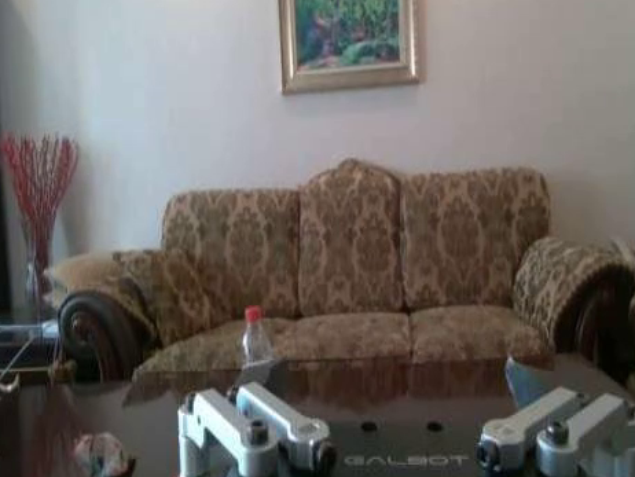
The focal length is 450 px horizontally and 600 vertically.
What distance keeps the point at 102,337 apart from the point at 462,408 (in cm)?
151.1

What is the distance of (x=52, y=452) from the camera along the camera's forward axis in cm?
100.2

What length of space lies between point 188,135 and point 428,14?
151.9cm

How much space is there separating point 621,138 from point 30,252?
11.203 ft

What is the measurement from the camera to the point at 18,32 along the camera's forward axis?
2962 millimetres

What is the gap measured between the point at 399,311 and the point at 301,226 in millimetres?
611

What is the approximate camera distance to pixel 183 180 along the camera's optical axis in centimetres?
280.1

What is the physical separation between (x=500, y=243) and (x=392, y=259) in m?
0.54

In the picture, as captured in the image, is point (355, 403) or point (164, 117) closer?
point (355, 403)

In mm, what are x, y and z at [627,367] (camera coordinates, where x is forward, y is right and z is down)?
(1556, 1159, 364)

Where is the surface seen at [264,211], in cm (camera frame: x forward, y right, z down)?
(242.1, -27.4, -11.1)

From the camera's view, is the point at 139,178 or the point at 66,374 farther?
the point at 139,178

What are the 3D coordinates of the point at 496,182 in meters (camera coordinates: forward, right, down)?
(2.196, 0.916, -0.216)

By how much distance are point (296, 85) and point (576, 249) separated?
1.67 meters

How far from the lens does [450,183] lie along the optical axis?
2250 millimetres

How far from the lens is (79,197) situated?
2937mm

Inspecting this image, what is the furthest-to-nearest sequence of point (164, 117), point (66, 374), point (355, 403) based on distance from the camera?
point (164, 117)
point (66, 374)
point (355, 403)

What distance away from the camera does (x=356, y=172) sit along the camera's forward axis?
94.82 inches

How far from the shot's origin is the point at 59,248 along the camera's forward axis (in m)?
2.97

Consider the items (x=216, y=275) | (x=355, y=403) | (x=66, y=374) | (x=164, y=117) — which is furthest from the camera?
(x=164, y=117)

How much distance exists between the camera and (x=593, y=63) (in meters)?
2.33

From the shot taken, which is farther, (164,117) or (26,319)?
(164,117)

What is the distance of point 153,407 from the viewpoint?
1.20 meters
